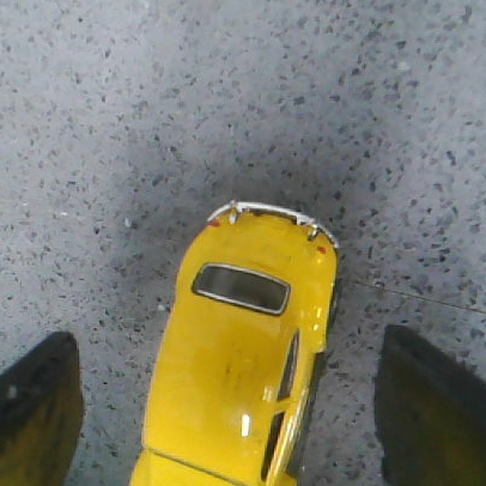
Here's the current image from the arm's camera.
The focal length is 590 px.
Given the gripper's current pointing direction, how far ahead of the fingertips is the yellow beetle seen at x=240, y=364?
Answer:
3.4 cm in the pointing direction.
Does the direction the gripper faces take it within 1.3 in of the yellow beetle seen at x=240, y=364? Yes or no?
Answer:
yes
